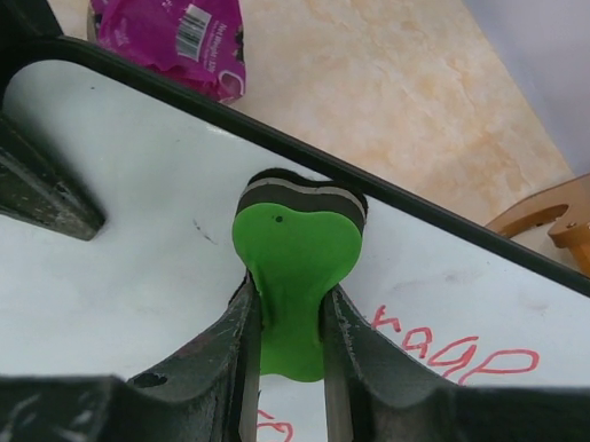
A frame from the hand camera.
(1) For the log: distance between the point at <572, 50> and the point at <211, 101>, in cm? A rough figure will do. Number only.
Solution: 48
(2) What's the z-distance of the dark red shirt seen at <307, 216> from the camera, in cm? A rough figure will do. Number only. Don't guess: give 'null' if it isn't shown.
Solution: null
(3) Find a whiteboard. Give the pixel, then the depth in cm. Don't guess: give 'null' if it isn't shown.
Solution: <111, 261>, 16 cm
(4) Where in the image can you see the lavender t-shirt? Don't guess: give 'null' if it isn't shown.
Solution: null
